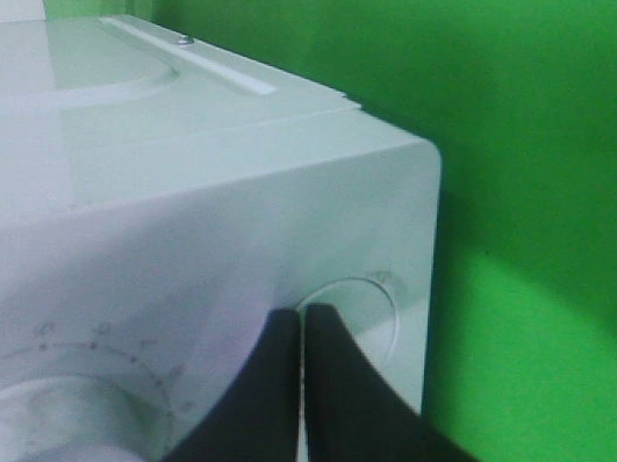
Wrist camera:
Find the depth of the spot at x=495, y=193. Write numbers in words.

thirteen centimetres

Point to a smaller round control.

x=353, y=307

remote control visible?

no

